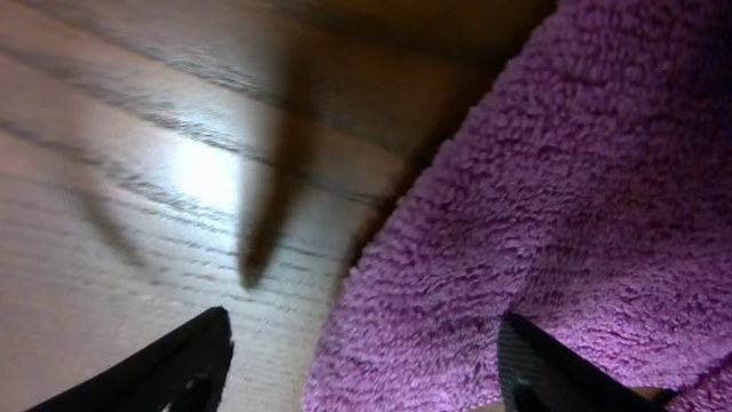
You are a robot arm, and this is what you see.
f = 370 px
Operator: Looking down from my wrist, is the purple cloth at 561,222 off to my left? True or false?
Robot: False
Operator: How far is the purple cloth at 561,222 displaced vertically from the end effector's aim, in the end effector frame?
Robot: Up by 3.2 cm
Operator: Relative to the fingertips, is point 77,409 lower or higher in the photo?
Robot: Lower
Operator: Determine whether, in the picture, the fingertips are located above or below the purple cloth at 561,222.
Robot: Below
